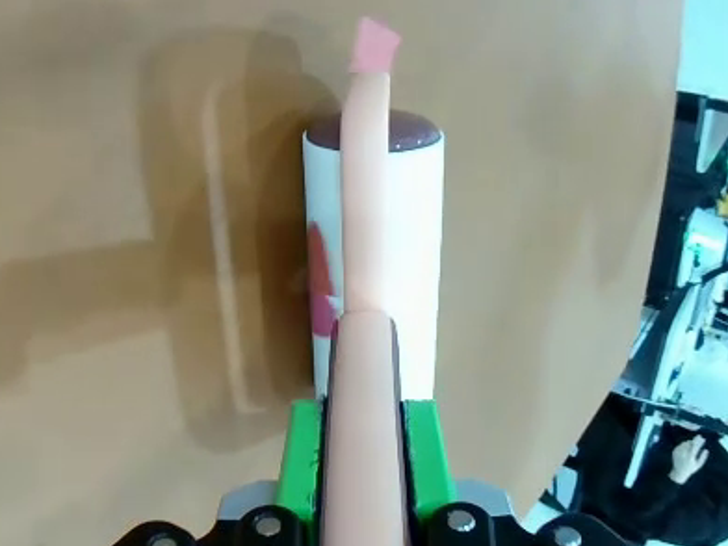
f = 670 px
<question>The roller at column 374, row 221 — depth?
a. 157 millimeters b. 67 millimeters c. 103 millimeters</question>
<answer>a</answer>
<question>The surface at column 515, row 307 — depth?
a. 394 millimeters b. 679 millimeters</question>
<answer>a</answer>
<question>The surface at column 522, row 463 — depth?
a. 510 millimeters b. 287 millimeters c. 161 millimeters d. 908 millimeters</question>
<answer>a</answer>
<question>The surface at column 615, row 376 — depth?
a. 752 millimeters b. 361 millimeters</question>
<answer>a</answer>
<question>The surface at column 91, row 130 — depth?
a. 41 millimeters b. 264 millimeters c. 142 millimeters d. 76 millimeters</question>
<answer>c</answer>
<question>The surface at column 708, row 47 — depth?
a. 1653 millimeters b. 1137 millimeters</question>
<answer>b</answer>
